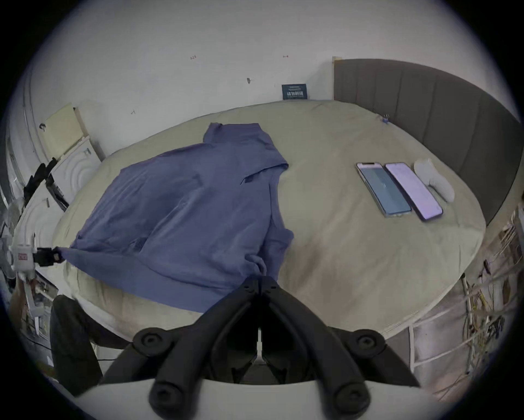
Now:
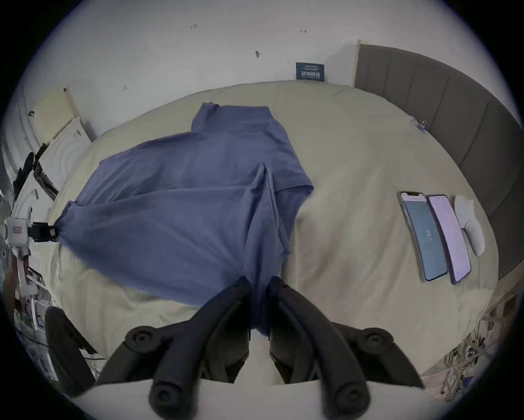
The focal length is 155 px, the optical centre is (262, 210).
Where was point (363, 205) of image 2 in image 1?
[324, 172]
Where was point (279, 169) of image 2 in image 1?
[266, 160]
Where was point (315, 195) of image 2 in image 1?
[289, 170]
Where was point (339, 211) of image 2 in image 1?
[306, 176]
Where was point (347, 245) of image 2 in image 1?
[312, 193]
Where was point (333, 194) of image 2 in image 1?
[302, 168]
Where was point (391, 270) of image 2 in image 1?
[350, 207]
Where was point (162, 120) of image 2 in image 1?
[173, 138]
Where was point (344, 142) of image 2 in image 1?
[313, 139]
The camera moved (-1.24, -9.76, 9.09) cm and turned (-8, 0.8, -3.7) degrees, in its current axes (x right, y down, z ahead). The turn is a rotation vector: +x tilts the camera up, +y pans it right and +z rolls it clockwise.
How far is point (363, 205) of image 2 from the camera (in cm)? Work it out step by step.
Same point in image 1: (324, 172)
Lens distortion: too large to triangulate
Estimated depth ≈ 18.1 cm
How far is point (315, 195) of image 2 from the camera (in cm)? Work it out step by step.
Same point in image 1: (289, 170)
Lens distortion: small
With the camera's turn undone = (289, 170) rotated by (8, -0.8, 3.7) degrees = (291, 148)
Shift in y = 148 − 195 = -47 px
Pixels from centre = 148 − 210 = -62 px
Depth = (focal length × move down − pixels from centre × move ahead) ÷ shift = (155 × (-9.76) − (-62) × 9.09) ÷ (-47) = (-1512.8 − (-563.58)) ÷ (-47) = -949.22 ÷ (-47) = 20.2 cm
